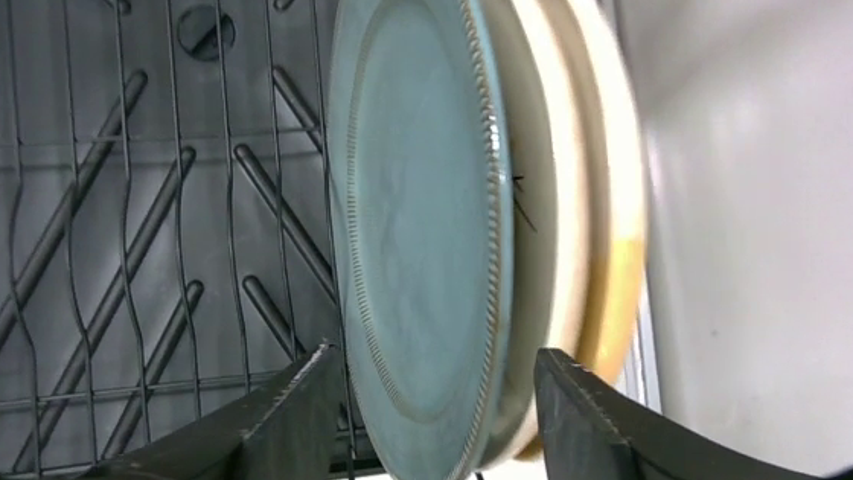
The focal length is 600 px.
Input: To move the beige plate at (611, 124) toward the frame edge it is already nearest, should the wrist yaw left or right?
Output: Left.
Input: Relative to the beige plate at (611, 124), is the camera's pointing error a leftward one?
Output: Yes.
